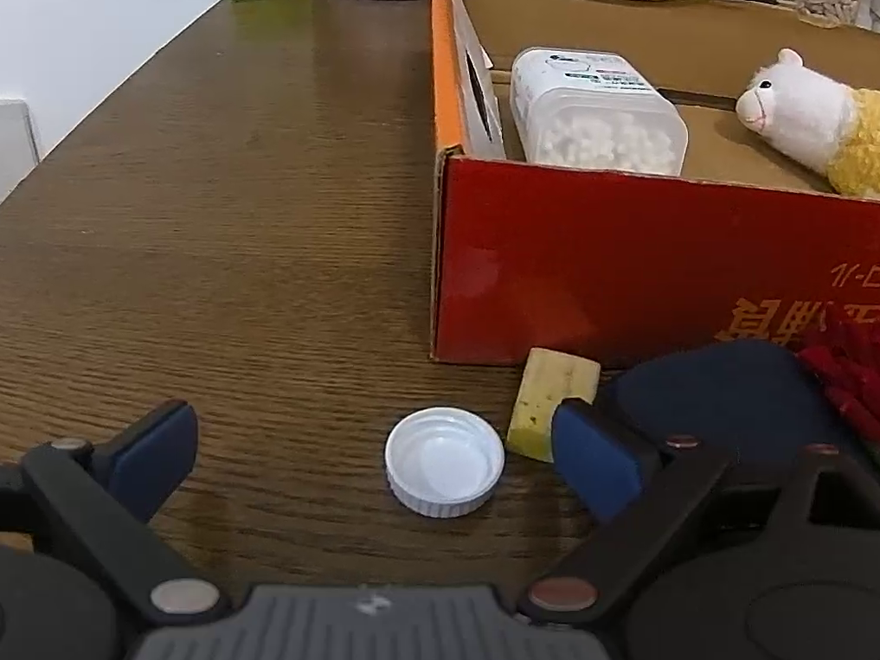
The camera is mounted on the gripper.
Would the white cap near 446,456 make it through a 1 cm-wide passage? (yes/no)
Answer:
no
Tell me how far into the scene the white cap near 446,456 sits, measured from the camera.
Answer:
about 15.8 cm
What is the direct line distance between the white cap near 446,456 and the plush toy near 874,144?
Answer:
about 25.3 cm
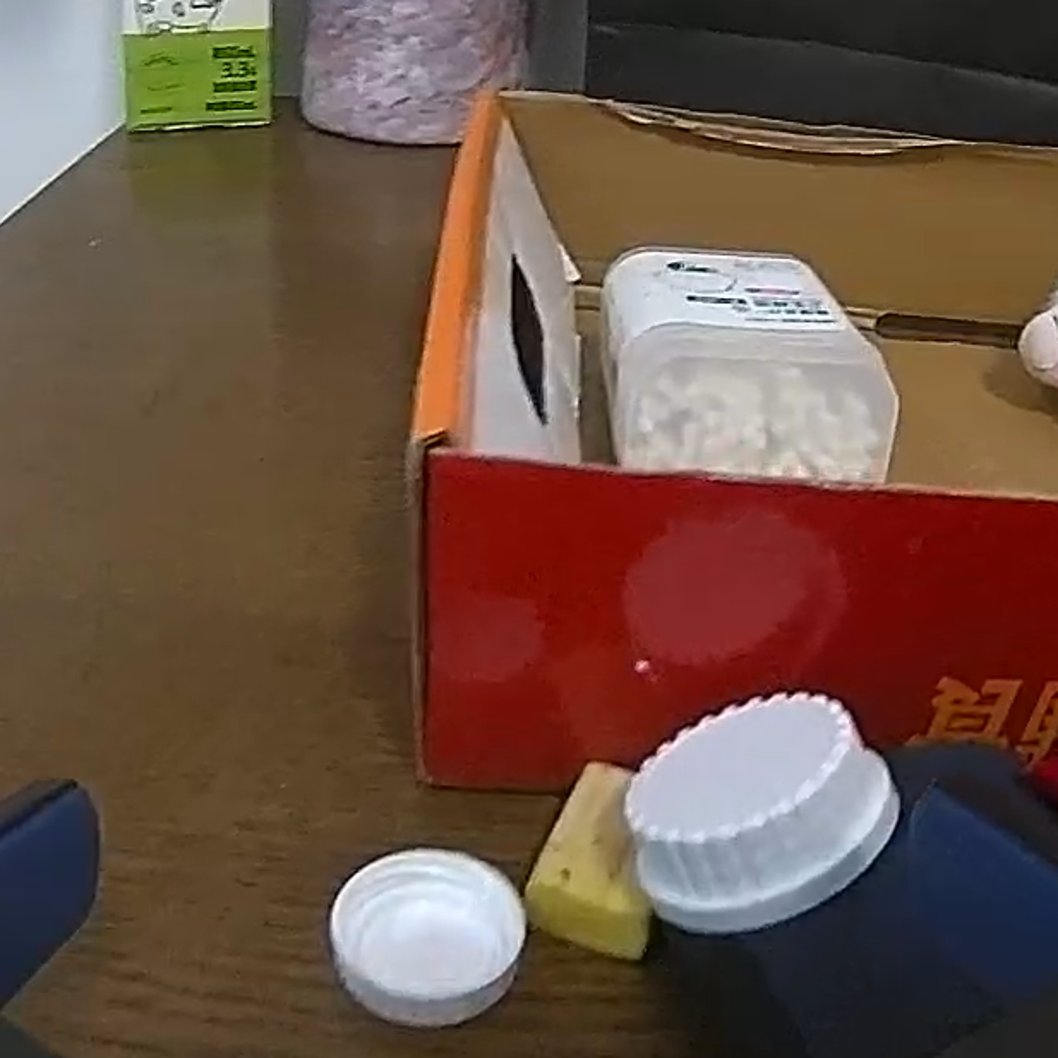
Tell me how far into the scene the red box near 1027,566 sits, measured from the camera.
Answer:
about 19.6 cm
What is the direct line distance between the white cap near 760,813 and the red box near 1027,566?
Answer:
about 6.2 cm
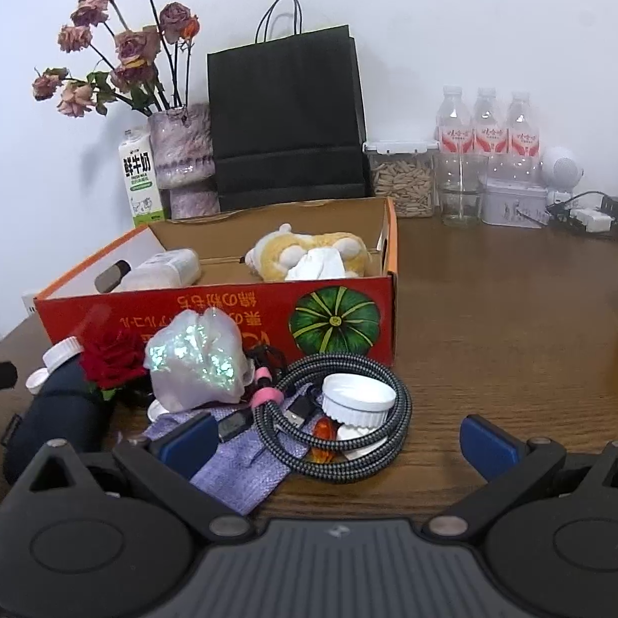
Tell me how far into the scene the white open-topped cap near 354,399 sits, measured from the camera.
Answer:
about 19.6 cm
What is the direct line distance between the white lid near 68,347 and the red box near 274,313?
Answer:
about 18.3 cm
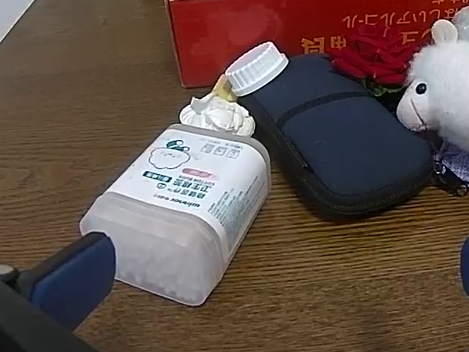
Tell me how far into the scene the dark blue pouch near 344,152 sits, measured from the camera.
Answer:
about 28.3 cm
